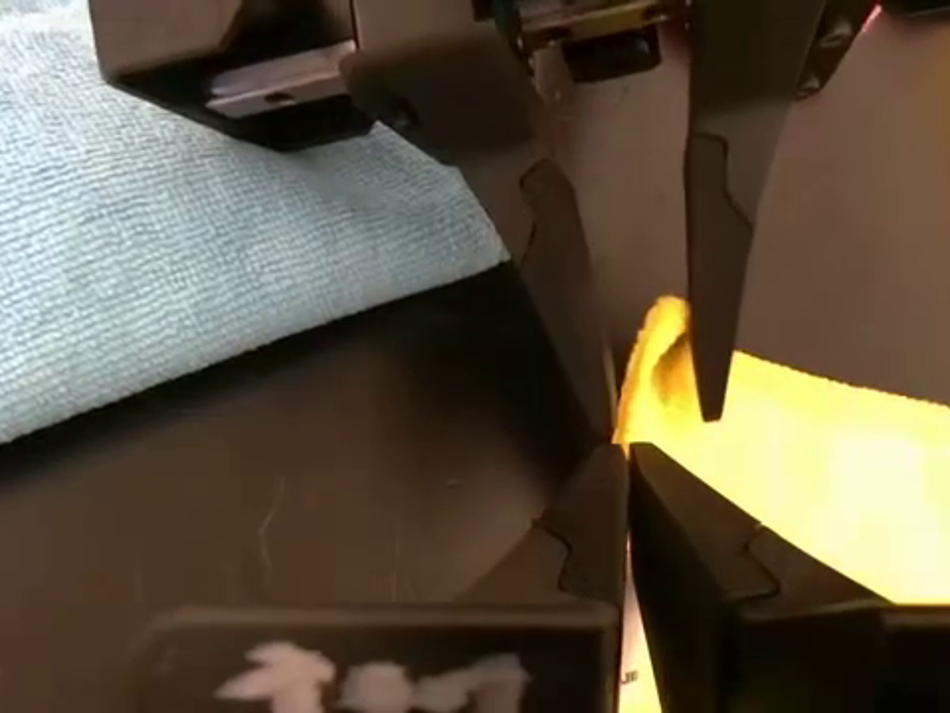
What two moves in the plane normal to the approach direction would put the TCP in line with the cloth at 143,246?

left by 9.9 centimeters, up by 3.1 centimeters

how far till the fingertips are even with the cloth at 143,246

3.9 centimeters

